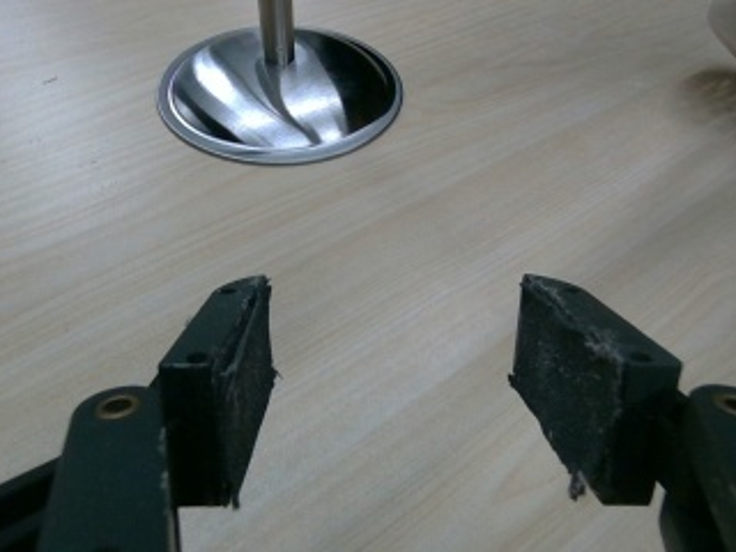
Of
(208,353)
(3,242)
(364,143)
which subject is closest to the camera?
(208,353)

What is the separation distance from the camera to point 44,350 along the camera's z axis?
18.7cm

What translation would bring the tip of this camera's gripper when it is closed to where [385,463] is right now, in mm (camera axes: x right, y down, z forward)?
(-1, 58, 60)

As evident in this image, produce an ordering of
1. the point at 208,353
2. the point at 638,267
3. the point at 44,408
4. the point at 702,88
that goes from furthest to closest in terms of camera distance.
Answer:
the point at 702,88 → the point at 638,267 → the point at 44,408 → the point at 208,353

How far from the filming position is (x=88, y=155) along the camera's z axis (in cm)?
25.4

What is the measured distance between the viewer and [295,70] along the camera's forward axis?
304 mm

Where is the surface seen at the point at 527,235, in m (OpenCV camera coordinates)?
(0.078, -0.020, 0.247)

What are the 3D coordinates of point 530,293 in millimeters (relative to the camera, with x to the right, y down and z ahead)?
(30, 3, 94)

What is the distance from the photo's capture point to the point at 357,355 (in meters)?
0.20

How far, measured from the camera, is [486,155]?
28.3cm

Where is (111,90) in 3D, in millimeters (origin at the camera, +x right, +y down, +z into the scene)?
(-151, -109, 289)

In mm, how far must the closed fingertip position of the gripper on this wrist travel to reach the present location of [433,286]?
111

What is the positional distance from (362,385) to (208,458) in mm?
125

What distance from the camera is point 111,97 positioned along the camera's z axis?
28.5 centimetres

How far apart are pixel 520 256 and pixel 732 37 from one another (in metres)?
0.22

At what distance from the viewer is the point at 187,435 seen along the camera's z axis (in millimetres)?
68

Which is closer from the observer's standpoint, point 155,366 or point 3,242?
point 155,366

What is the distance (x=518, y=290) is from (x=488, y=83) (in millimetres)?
169

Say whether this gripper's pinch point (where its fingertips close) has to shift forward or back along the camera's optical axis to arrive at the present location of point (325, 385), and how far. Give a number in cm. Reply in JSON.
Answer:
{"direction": "forward", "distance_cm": 7.5}

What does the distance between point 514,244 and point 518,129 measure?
9.5 centimetres

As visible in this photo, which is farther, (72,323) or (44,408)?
(72,323)

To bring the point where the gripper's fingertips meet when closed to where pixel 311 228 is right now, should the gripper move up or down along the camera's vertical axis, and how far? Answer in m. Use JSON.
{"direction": "up", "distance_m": 0.030}

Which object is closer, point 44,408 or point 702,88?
point 44,408

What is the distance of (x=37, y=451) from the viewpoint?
6.48 inches

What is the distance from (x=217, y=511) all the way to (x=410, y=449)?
68 mm

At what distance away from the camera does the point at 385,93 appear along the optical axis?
302 millimetres

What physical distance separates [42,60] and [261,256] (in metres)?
0.21
